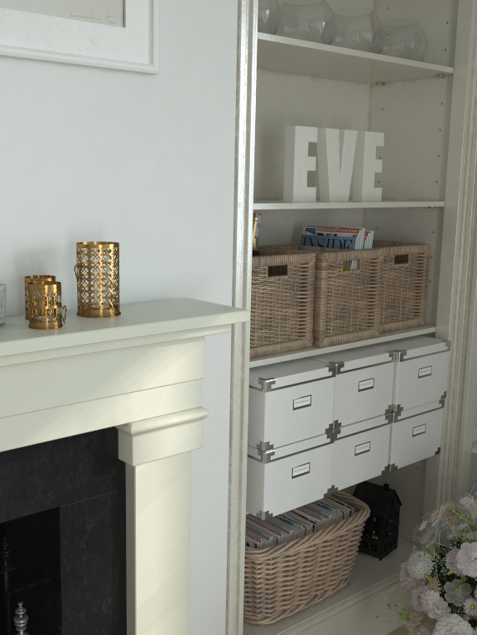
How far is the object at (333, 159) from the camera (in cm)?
216.2
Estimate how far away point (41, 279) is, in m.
1.35
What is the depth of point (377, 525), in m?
2.46
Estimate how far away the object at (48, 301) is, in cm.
129.7
